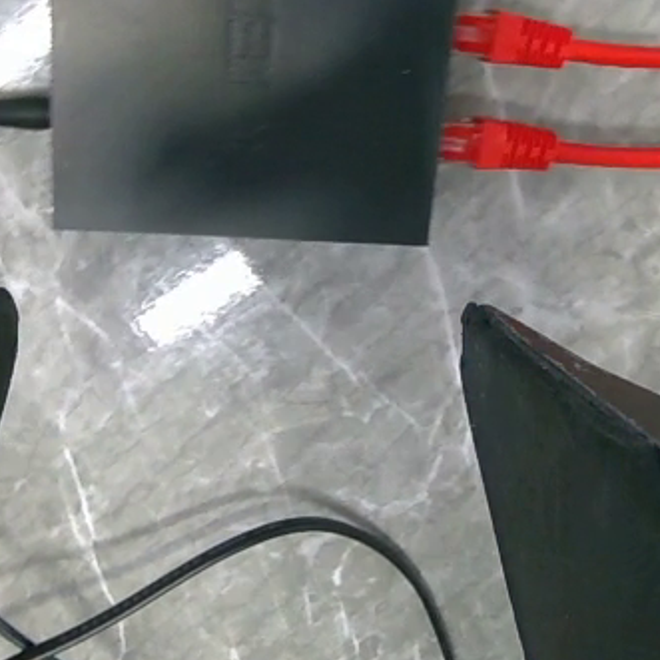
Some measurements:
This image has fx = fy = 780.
Is the pointing axis of your fingers within 0.04m of the red plug at (489, 144)? (Y/N) Answer: N
How far into the scene is the red plug at (489, 144), counting from the camera, in m? Answer: 0.209m
